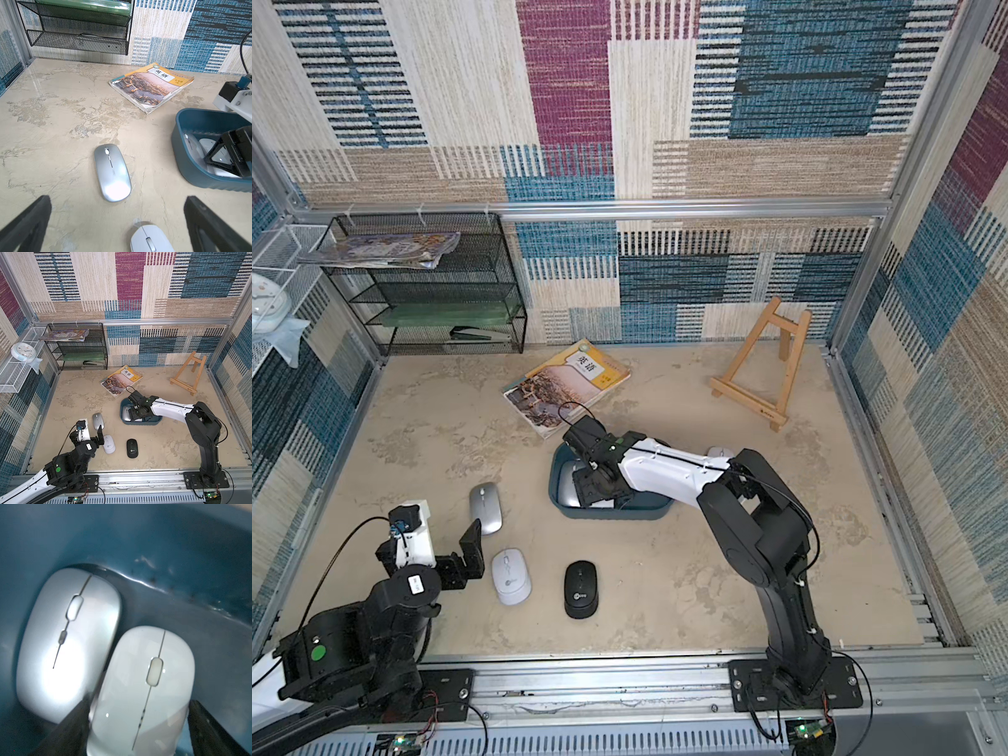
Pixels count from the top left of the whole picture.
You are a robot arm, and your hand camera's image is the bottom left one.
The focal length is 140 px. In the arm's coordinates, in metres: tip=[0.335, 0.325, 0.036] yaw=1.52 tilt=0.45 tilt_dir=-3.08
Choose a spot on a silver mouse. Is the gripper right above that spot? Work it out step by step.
Silver mouse: pixel (70, 639)
Spot straight below the gripper: (139, 709)
Offset right in the image ≈ -0.044 m
Offset up in the image ≈ 0.044 m
Image right, in the arm's axes = (cos(yaw), sin(yaw)) = (cos(1.52), sin(1.52)) = (0.051, 0.999)
Image up, in the arm's axes = (-sin(yaw), cos(yaw)) = (-0.999, 0.051)
Move = offset right · image right + offset up · image up = -0.044 · (0.051, 0.999) + 0.044 · (-0.999, 0.051) = (-0.046, -0.042) m
Goal = tip + move = (0.335, 0.325) + (-0.046, -0.042) = (0.289, 0.283) m
Length of the move = √((-0.046)² + (-0.042)²) = 0.062 m
Lined up (within 0.02 m)? 0.062 ≥ 0.02, so no
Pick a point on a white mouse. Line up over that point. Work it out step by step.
White mouse: pixel (142, 689)
Spot straight below the gripper: (139, 709)
Offset right in the image ≈ 0.002 m
Offset up in the image ≈ 0.018 m
Image right, in the arm's axes = (cos(yaw), sin(yaw)) = (cos(1.52), sin(1.52)) = (0.051, 0.999)
Image up, in the arm's axes = (-sin(yaw), cos(yaw)) = (-0.999, 0.051)
Move = offset right · image right + offset up · image up = 0.002 · (0.051, 0.999) + 0.018 · (-0.999, 0.051) = (-0.018, 0.003) m
Goal = tip + move = (0.335, 0.325) + (-0.018, 0.003) = (0.317, 0.328) m
Length of the move = √((-0.018)² + 0.003²) = 0.018 m
Lined up before moving (within 0.02 m)? 0.018 < 0.02, so yes
